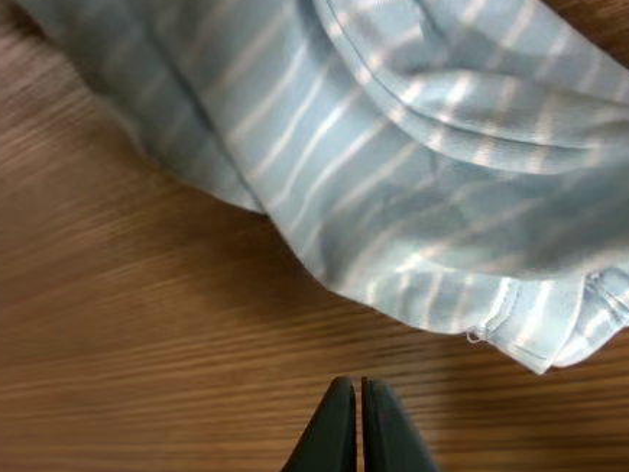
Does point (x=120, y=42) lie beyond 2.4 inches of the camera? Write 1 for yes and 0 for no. 1
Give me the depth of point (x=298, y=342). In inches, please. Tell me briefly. Estimated at 8.3 inches.
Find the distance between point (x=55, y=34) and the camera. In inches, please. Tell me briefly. Roughly 5.4 inches.
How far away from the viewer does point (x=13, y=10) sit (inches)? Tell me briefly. Close to 5.6 inches.
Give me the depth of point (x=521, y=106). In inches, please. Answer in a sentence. The depth is 4.2 inches.
